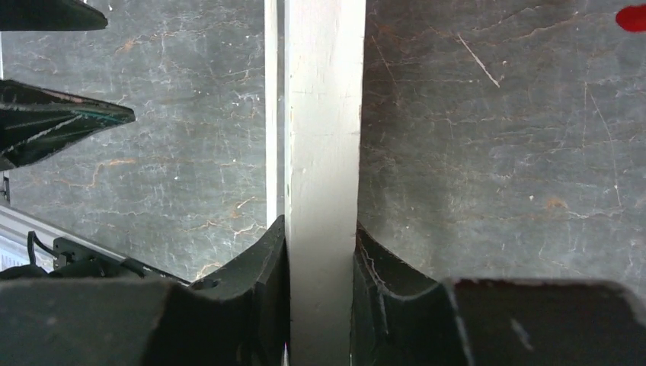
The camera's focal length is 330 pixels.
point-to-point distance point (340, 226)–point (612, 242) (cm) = 37.0
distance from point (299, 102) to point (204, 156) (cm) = 39.8
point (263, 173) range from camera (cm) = 43.8
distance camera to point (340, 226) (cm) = 10.4
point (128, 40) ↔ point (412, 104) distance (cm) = 40.6
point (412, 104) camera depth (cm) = 36.5
